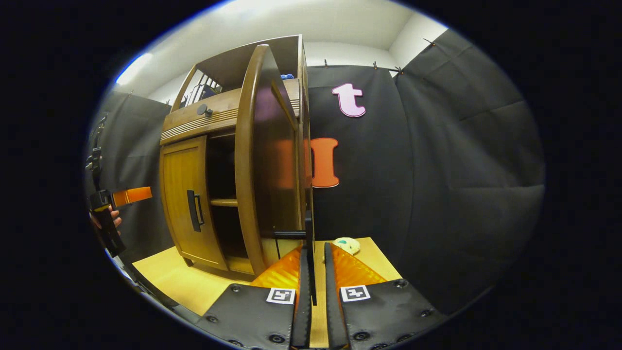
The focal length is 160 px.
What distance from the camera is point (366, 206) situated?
905 mm

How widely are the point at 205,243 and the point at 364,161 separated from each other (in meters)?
0.929

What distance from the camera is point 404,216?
860 millimetres

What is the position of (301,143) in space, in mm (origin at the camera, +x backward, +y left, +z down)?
(-380, 25, -101)

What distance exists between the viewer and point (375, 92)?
0.874 meters

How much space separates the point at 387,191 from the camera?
88.4 cm

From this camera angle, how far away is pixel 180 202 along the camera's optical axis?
39.4cm

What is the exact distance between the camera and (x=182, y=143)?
0.375m

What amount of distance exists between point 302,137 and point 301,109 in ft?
0.295

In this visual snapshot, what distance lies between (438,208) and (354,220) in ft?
1.753

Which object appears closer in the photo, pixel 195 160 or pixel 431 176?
pixel 195 160

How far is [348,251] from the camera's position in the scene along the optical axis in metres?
0.639

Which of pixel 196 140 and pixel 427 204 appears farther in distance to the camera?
pixel 427 204

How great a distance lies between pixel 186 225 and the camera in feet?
1.307

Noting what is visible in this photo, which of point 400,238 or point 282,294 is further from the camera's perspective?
point 400,238

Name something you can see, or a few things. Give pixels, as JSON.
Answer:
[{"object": "wooden table", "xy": [194, 287]}]

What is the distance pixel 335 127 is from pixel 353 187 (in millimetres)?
436

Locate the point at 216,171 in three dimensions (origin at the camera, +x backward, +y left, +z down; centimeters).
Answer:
(-46.1, 32.5, -2.6)
